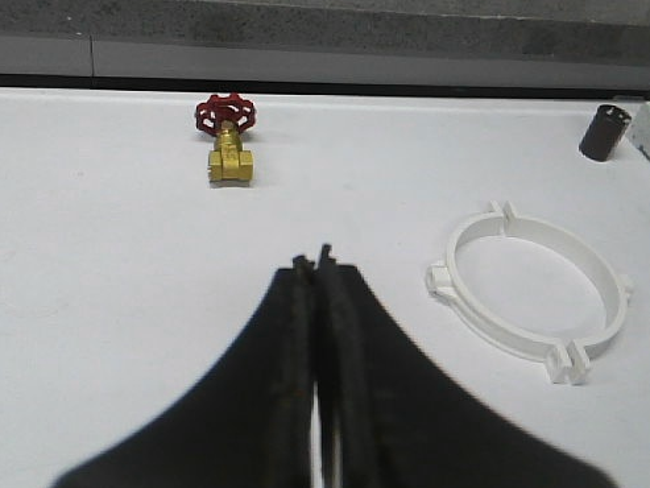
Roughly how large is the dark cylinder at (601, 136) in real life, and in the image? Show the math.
Physical size ~ 5.1 cm
Edge pixels: (591, 157), (617, 107)
Size in the image = sqrt((617 - 591)**2 + (157 - 107)**2) = 56 px
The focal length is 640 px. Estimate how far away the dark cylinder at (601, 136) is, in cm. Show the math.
Distance from the camera = focal length * physical size / size in the image = 640 * 5.1 / 56 = 58.3 cm
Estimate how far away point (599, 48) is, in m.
0.662
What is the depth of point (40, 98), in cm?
57.6
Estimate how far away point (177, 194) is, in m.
0.507
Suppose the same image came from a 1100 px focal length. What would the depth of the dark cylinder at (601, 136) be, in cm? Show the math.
Distance from the camera = focal length * physical size / size in the image = 1100 * 5.1 / 56 = 100.2 cm
